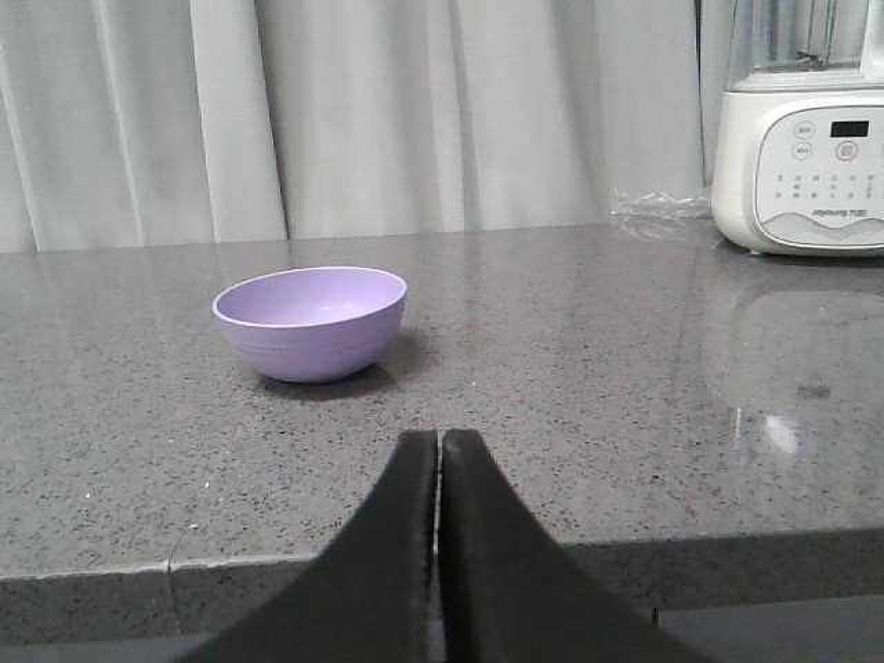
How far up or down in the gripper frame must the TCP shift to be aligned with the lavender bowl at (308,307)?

4.7 inches down.

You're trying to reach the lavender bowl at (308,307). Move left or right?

Left.

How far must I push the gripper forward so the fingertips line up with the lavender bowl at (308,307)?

~15.8 inches.

